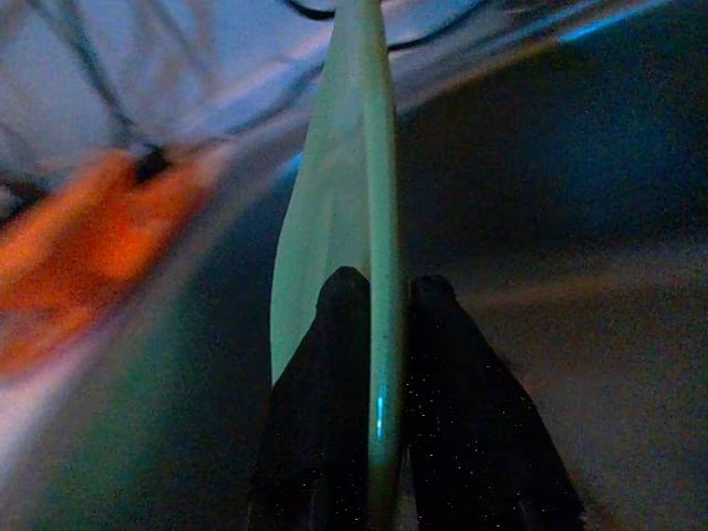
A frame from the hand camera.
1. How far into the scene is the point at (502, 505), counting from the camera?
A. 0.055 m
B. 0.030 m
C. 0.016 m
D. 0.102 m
A.
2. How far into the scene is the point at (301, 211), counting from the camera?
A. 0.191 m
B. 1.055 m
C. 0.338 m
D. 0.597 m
A.
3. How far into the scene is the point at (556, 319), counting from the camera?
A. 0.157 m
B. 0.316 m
B.
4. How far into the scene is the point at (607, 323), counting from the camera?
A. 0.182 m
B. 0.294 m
B.
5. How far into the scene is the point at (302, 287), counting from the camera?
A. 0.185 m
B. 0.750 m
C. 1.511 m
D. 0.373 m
A.
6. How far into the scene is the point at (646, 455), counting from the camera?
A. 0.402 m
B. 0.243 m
B.
